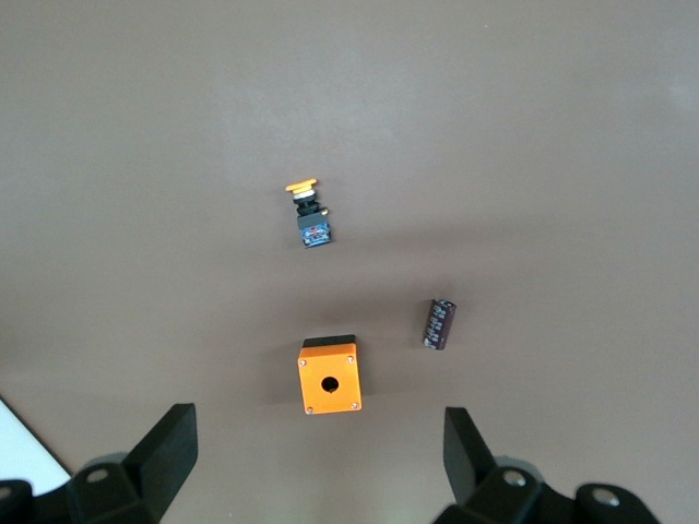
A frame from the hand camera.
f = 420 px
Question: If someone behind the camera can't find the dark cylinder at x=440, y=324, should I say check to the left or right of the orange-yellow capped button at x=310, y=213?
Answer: Right

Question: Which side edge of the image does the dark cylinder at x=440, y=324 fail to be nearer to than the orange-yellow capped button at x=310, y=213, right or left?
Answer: Left

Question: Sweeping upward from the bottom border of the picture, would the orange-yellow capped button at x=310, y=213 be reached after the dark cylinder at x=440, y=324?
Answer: Yes

